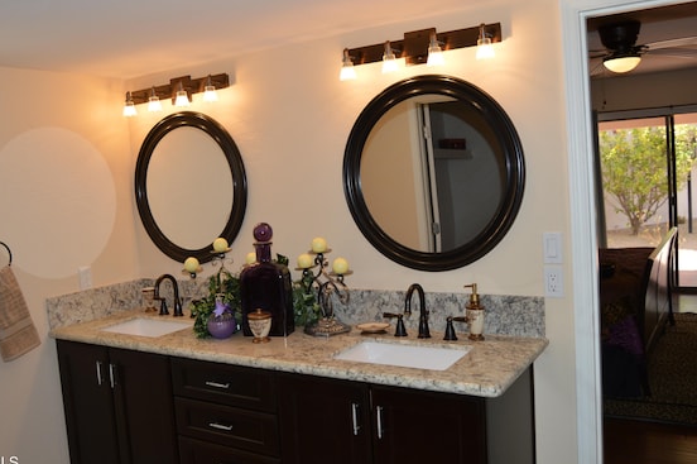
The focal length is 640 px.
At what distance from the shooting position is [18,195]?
3.07 metres

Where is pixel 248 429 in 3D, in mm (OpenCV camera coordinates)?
(-402, 787, 2566)

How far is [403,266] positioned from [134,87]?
190cm

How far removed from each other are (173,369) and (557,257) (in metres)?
1.67

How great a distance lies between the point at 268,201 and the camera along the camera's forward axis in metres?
3.18

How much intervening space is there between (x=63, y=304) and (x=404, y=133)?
76.7 inches

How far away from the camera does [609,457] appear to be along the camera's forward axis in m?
3.43

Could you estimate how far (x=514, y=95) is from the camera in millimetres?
2525

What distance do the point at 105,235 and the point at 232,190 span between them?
2.72 feet

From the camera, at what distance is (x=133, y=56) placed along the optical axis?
3.01 meters

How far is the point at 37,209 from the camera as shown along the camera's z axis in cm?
316

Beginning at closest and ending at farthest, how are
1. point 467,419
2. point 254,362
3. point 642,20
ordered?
point 467,419 < point 254,362 < point 642,20

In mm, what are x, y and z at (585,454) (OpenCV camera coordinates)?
(918, 861, 2523)

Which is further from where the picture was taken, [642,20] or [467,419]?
[642,20]

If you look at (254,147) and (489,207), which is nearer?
(489,207)

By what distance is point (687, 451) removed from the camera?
3445 millimetres

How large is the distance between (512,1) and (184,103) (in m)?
1.73

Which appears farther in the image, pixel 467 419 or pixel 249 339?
pixel 249 339

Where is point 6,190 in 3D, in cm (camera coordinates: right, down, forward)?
(-164, -20, 302)

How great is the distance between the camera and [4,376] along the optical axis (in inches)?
118

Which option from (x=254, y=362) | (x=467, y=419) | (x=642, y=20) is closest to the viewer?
(x=467, y=419)

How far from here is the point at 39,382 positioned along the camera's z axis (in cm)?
317

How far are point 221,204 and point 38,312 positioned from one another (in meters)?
1.05
